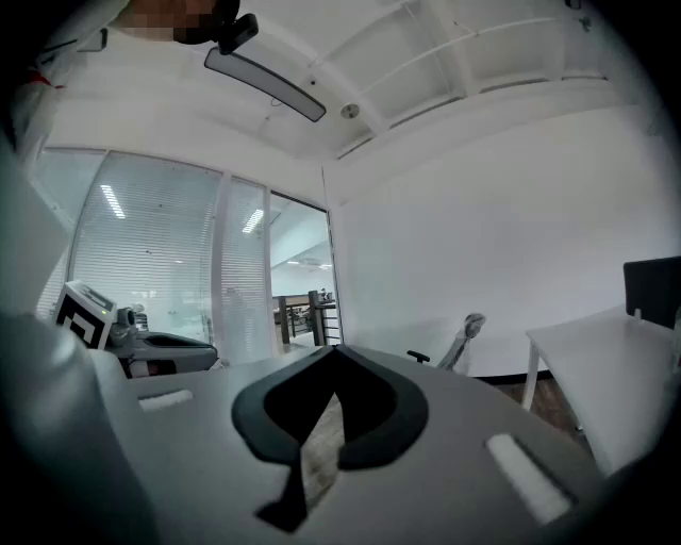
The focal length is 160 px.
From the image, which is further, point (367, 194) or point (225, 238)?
point (367, 194)

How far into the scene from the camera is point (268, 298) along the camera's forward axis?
1278 millimetres

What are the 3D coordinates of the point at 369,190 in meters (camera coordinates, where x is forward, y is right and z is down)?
(1.963, 0.404, -1.011)

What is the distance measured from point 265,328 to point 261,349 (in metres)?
0.174

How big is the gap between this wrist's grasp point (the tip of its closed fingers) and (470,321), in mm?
1173

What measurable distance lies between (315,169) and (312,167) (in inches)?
2.41

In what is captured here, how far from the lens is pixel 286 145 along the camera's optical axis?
1.681m

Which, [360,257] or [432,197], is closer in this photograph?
[432,197]

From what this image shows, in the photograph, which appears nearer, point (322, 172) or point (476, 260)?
point (476, 260)

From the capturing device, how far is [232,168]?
118.1 centimetres

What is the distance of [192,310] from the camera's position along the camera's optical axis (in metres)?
0.827

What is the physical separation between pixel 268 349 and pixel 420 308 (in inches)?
56.94

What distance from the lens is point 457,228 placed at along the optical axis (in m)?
1.260

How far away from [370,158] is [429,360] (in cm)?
260.0

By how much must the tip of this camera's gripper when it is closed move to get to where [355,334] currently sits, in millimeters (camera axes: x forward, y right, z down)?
(1861, 227, 818)

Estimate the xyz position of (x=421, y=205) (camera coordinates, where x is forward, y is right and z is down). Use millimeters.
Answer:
(1489, 856, -632)

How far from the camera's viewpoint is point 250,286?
1.185 metres

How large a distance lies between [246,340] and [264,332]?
15.9cm

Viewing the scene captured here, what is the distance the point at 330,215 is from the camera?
6.822 feet

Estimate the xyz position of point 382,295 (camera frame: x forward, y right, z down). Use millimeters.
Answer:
(1776, 497, 321)

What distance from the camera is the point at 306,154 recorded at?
1967mm

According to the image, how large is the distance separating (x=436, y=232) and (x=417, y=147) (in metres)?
1.181

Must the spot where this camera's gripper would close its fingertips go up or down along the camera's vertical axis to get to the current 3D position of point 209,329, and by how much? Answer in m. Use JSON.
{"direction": "down", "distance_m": 0.374}

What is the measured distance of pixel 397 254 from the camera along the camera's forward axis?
5.493 ft

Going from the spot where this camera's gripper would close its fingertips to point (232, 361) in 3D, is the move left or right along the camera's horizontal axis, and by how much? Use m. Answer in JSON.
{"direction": "left", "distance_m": 0.762}
